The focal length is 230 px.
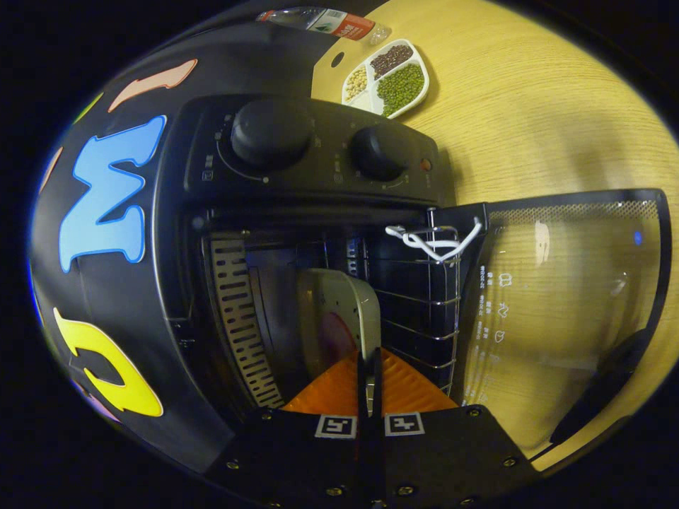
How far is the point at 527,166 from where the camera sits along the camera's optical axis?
102 millimetres

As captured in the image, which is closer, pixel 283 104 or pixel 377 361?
pixel 283 104

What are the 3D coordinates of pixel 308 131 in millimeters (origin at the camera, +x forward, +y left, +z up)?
(85, 15, 61)

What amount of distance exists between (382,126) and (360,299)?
11.6 centimetres

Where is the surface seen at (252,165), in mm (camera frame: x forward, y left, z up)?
(82, 37, 41)

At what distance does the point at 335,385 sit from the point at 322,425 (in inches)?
1.62

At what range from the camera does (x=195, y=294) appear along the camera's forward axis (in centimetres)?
7.9

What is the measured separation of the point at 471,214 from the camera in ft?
0.360

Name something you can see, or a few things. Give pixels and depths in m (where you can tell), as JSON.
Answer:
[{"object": "table", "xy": [547, 120]}, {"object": "oven", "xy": [308, 163], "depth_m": 0.096}, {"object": "bottle", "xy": [324, 21]}, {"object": "wire rack", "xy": [420, 296]}, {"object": "cream plate", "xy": [339, 311]}]

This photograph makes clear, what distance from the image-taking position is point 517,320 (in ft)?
0.320

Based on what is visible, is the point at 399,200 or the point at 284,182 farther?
the point at 399,200

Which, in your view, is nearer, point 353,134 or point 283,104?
point 283,104

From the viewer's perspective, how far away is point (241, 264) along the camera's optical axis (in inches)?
4.03

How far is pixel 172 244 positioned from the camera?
70 mm

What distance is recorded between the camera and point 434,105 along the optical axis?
15.5 cm

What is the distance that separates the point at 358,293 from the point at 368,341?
0.116ft

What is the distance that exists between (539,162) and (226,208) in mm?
183

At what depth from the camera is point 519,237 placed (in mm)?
95
